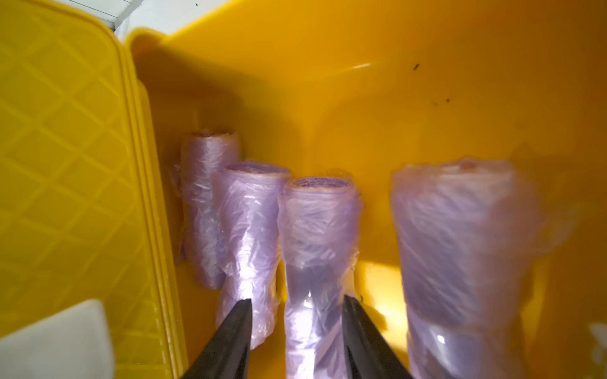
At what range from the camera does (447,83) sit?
0.291 ft

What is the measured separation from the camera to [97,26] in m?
0.064

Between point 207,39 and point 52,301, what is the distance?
0.093 m

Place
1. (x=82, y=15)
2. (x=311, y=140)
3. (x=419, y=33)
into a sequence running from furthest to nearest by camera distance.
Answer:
(x=311, y=140) → (x=419, y=33) → (x=82, y=15)

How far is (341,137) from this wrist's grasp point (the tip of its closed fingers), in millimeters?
83

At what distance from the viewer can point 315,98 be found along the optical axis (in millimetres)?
119

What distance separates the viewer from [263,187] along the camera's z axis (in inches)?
4.14

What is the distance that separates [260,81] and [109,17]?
530mm

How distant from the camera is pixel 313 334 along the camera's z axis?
0.297 ft

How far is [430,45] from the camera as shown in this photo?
88 mm

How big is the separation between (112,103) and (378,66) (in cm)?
10.8

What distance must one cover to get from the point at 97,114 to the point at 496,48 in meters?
0.140

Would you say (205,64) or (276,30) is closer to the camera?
(276,30)

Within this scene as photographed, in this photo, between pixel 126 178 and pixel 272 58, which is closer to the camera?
pixel 126 178

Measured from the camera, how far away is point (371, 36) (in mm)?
84

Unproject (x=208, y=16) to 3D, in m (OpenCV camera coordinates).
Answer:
(-0.029, -0.053, 0.069)

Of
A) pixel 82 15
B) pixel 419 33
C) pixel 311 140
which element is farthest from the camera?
pixel 311 140

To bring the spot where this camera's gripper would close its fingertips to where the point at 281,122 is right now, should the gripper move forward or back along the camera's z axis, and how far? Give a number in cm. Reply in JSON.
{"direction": "forward", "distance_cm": 3.7}

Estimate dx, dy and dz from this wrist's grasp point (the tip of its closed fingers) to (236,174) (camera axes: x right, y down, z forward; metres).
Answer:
(-0.031, -0.058, 0.011)

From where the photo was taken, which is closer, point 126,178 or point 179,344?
point 126,178

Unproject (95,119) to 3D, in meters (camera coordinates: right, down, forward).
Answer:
(-0.062, -0.020, 0.066)

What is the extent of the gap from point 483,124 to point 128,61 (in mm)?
133

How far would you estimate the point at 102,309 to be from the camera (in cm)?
6.7

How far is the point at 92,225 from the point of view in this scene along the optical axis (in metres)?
0.067

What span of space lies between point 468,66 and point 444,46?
0.040 ft

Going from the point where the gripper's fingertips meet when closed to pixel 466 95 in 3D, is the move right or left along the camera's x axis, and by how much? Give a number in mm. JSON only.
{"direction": "right", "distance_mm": 68}

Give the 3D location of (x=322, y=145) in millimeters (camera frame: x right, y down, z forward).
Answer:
(15, -23, 121)
